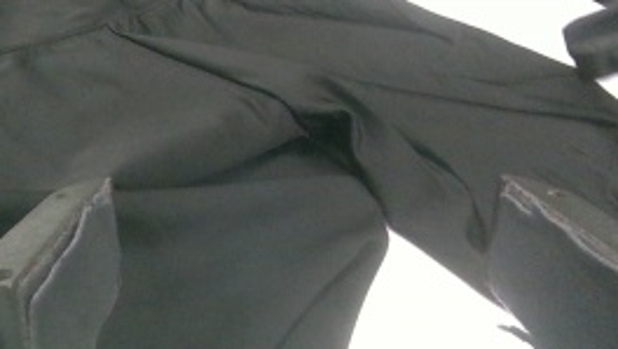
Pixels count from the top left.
Q: Along the viewing direction, how far away is the point at (108, 261)?
[a] 8.7 centimetres
[b] 14.3 centimetres
A: [a]
Q: Ranking the point at (293, 291) and the point at (553, 284) by distance from the camera, which comes out farther?
[a] the point at (553, 284)
[b] the point at (293, 291)
A: [b]
Q: Check which of the point at (62, 8) and the point at (614, 134) is farther from the camera.
[a] the point at (62, 8)
[b] the point at (614, 134)
A: [b]
Q: What distance is there between the point at (293, 291) and the point at (303, 289)?
A: 0.4 centimetres.
Q: Depth reading at the point at (303, 289)?
[a] 20.2 centimetres
[b] 13.7 centimetres
A: [a]
Q: Distance of the point at (76, 237) from the lens?
[a] 7.4 centimetres
[b] 13.0 centimetres
A: [a]
